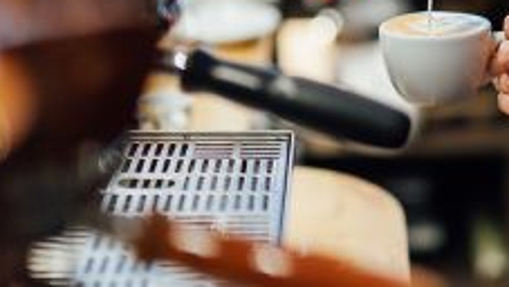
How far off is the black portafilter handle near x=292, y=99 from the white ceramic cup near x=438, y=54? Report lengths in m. around 0.16 m
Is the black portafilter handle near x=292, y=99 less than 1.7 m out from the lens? yes
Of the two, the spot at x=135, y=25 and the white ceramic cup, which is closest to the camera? the spot at x=135, y=25
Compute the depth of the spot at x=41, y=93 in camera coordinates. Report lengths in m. around 0.77 m
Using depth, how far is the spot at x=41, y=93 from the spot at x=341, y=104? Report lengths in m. around 0.25 m
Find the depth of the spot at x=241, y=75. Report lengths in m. around 0.98 m
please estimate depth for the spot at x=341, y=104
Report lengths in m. around 0.99 m
